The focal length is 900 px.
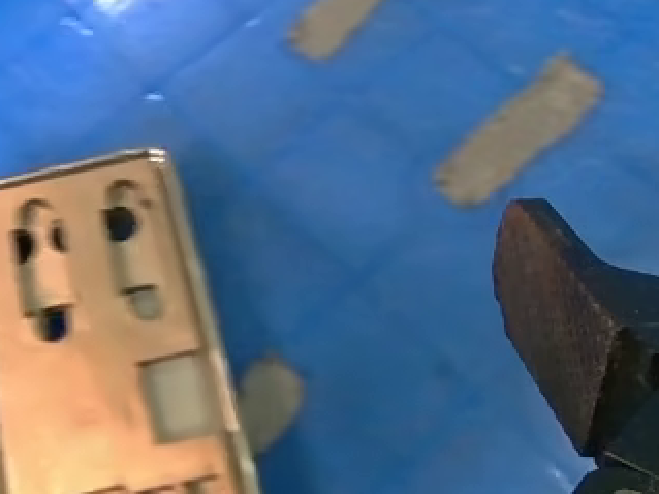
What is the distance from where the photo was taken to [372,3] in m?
0.23

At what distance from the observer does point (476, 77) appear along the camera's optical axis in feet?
0.75

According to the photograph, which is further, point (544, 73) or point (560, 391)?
point (544, 73)

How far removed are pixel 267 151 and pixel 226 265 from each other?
0.100ft

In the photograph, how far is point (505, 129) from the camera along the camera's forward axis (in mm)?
224

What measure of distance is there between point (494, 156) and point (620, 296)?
89 mm

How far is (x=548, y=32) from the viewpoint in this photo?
237 mm

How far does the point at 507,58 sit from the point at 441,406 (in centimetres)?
8.9

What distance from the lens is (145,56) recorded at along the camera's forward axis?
0.721 ft

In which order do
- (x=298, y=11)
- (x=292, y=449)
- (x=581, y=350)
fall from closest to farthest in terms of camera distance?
(x=581, y=350) < (x=292, y=449) < (x=298, y=11)

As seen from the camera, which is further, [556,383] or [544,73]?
[544,73]

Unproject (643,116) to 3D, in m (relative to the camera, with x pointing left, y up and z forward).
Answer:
(-0.072, 0.031, 0.229)

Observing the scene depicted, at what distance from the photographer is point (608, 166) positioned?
0.730 feet

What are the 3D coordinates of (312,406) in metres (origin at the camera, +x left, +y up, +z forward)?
(0.004, -0.033, 0.193)

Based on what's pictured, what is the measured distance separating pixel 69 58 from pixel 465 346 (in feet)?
0.38

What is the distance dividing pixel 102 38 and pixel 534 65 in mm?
107

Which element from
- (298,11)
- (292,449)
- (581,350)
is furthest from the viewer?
(298,11)

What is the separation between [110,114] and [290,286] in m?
0.06

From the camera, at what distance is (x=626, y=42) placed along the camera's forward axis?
0.24 metres

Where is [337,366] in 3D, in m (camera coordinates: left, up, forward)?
(-0.001, -0.025, 0.197)

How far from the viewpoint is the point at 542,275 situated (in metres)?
0.15

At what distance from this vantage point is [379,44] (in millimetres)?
230
